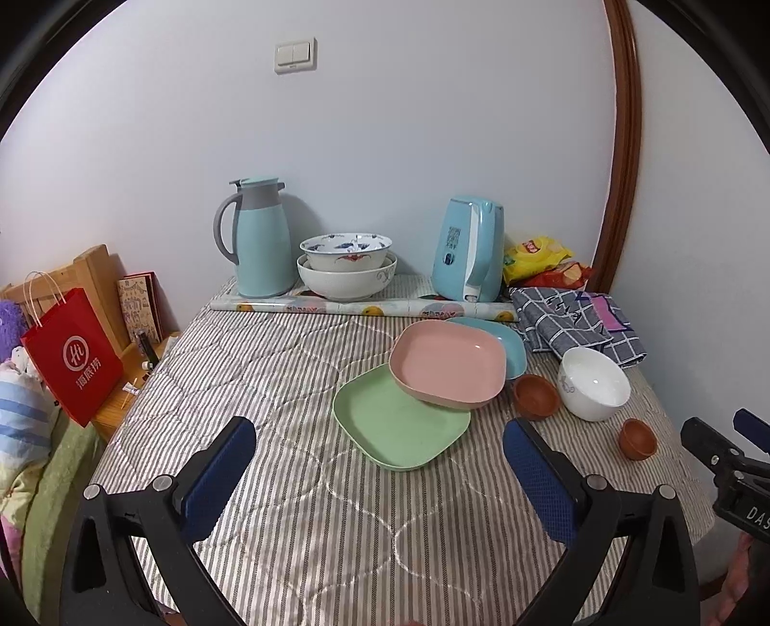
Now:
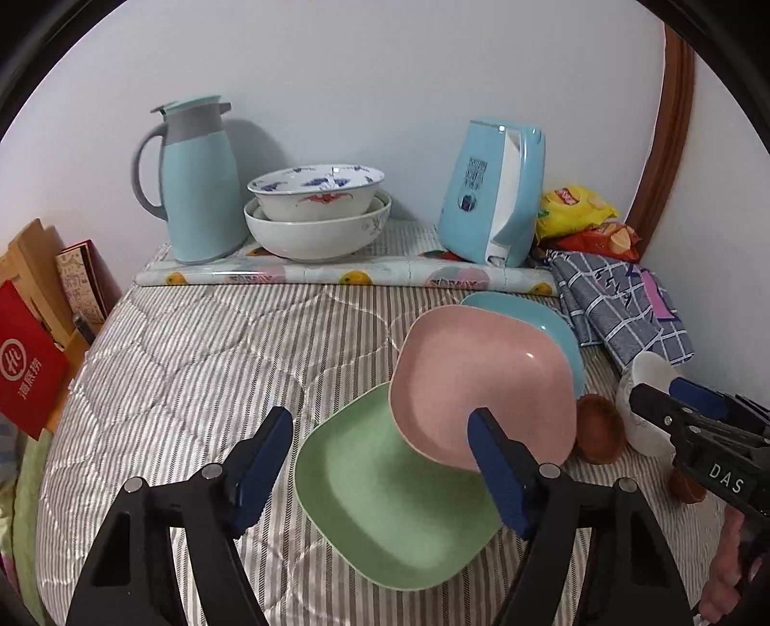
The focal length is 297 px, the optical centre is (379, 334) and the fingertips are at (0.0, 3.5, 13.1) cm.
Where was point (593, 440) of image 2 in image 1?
[535, 402]
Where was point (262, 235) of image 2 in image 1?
[309, 280]
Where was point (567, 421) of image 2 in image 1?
[500, 378]
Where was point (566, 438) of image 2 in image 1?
[496, 390]
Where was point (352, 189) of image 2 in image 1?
[371, 251]
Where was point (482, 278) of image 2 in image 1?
[459, 310]
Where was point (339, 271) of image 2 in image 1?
[361, 306]
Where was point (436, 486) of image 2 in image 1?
[418, 418]
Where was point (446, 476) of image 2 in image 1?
[426, 408]
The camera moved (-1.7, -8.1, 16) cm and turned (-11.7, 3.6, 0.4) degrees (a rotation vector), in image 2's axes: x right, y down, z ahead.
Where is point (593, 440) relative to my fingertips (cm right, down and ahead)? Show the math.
In image 1: (535, 402)
Lens distortion: too large to triangulate
Depth ≈ 21.4 cm
Right of the camera ≈ 20.3 cm
Down from the camera ≈ 10.0 cm
From the fingertips = (right, down, depth) − fingertips = (20.3, 10.0, 21.4) − (0.0, 3.5, 13.1) = (20.3, 6.5, 8.3) cm
Is that point where the fingertips would close? no
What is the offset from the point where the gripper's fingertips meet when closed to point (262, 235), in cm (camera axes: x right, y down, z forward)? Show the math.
In image 1: (309, 280)
Lens distortion: too large to triangulate
Depth ≈ 30.9 cm
Right of the camera ≈ -13.6 cm
Down from the camera ≈ -11.4 cm
From the fingertips = (right, down, depth) − fingertips = (-13.6, -11.4, 30.9) − (0.0, 3.5, 13.1) = (-13.6, -14.9, 17.8) cm
Is that point where the fingertips would close? no
